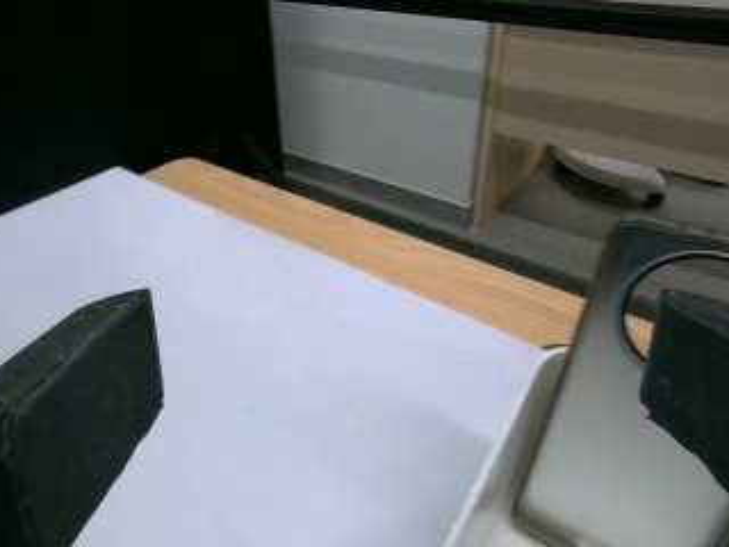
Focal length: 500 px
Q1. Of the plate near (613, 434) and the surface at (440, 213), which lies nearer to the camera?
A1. plate near (613, 434)

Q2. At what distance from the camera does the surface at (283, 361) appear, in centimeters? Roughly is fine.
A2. 35

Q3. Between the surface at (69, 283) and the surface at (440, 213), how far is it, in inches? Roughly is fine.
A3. 53

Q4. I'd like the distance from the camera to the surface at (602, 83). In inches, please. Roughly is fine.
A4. 47

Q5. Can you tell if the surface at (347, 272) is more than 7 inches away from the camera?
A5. yes

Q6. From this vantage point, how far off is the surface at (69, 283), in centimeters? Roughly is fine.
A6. 42

